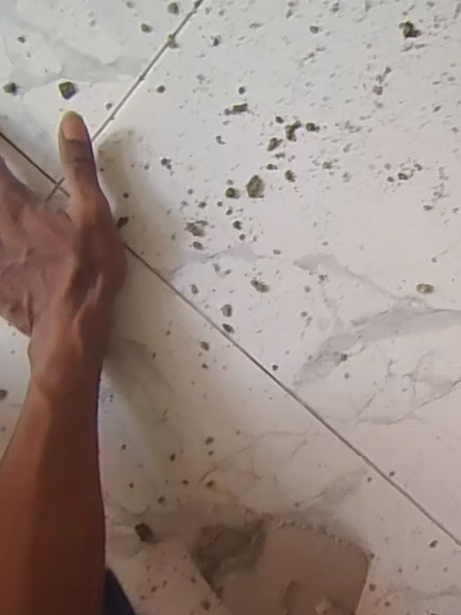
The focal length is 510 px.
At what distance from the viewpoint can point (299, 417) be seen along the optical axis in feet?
1.145

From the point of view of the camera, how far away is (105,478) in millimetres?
374

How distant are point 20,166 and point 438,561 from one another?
39.3cm

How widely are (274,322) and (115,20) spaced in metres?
0.222

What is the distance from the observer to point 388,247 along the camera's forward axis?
0.330 m

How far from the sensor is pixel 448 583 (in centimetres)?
33.8

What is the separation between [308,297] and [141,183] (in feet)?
0.446

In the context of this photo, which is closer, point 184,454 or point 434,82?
point 434,82

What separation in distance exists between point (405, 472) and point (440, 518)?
0.134 ft

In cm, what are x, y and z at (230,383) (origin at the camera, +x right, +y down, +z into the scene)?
(0.1, 5.3, 35.5)

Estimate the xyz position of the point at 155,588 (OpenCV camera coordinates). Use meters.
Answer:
(-0.055, 0.208, 0.374)

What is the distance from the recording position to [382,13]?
1.054ft

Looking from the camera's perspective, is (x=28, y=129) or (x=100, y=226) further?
(x=28, y=129)

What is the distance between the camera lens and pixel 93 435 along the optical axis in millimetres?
305

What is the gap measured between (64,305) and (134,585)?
21.4cm

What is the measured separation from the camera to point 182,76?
0.344 metres

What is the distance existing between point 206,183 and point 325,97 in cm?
9.4

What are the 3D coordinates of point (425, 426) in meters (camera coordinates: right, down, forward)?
(0.133, 0.081, 0.332)

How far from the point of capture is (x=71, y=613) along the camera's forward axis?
0.789 ft

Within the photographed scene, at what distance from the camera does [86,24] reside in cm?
35.2

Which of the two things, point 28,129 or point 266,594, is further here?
point 28,129
